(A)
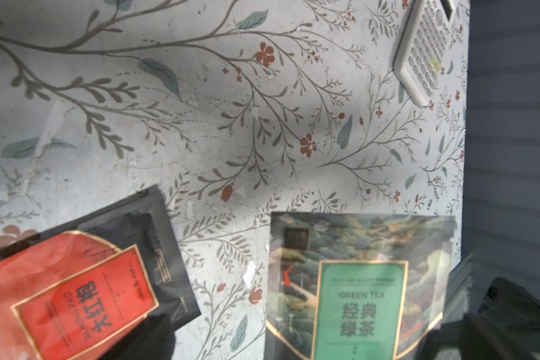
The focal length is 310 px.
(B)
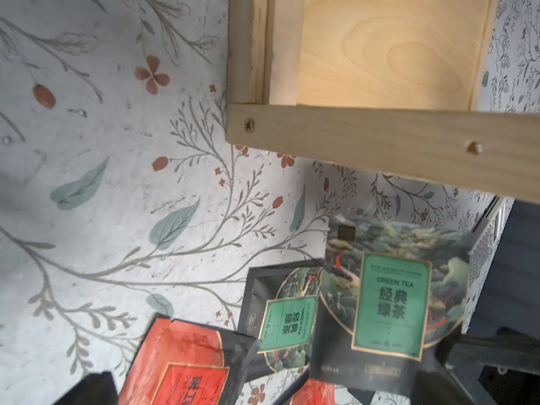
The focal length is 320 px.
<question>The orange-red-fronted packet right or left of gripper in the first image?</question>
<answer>Left</answer>
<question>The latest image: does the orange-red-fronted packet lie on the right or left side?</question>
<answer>Left</answer>
